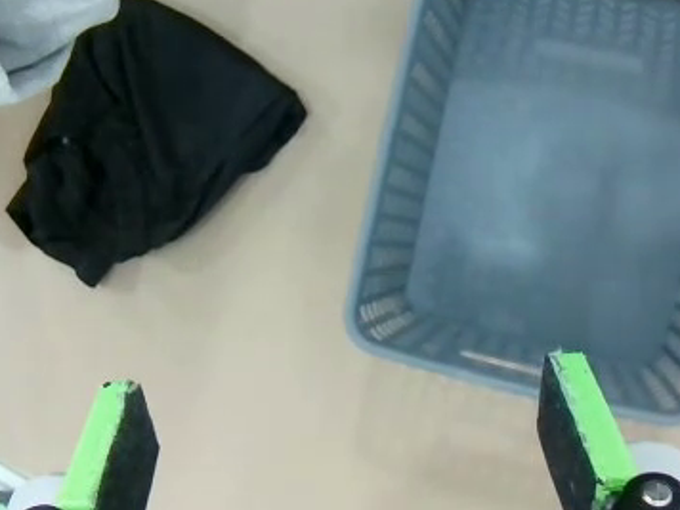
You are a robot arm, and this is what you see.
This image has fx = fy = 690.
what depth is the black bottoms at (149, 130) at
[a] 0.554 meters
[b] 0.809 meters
[a] 0.554 meters
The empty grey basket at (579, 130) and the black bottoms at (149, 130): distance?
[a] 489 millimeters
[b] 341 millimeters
[b] 341 millimeters
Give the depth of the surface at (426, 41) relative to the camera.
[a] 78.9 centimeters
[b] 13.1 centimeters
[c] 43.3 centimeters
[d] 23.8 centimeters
[c] 43.3 centimeters
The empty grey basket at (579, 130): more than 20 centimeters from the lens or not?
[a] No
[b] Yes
[b] Yes
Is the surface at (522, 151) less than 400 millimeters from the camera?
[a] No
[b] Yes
[a] No
